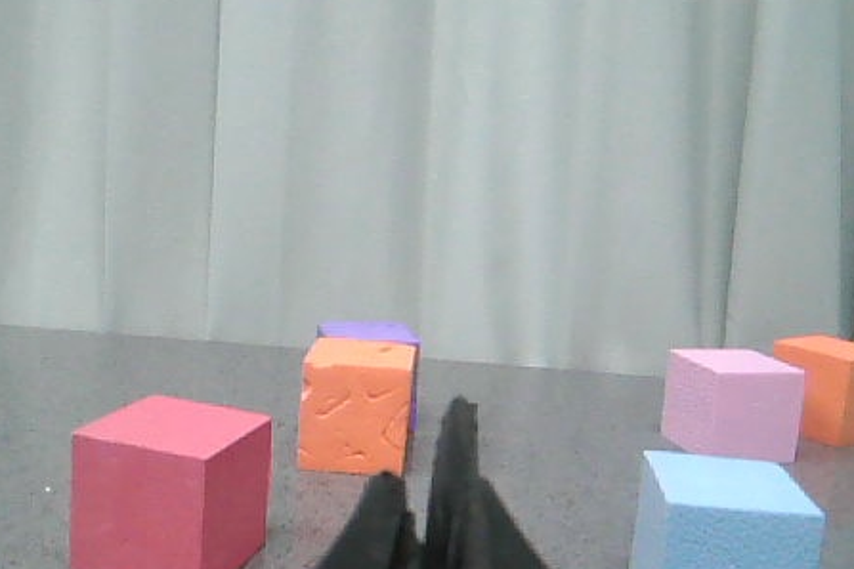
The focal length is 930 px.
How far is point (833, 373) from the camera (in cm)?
63.7
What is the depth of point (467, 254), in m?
0.794
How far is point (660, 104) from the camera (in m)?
0.761
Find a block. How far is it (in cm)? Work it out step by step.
Position in the image: (172, 474)
Opposite edges: (74, 489), (266, 507)
Size in the image = √((266 - 74)² + (507 - 489)²) = 193 px
True size ≈ 8.0 cm
Depth = focal length · true size / size in the image = 930 · 8.0 / 193 = 38.5 cm
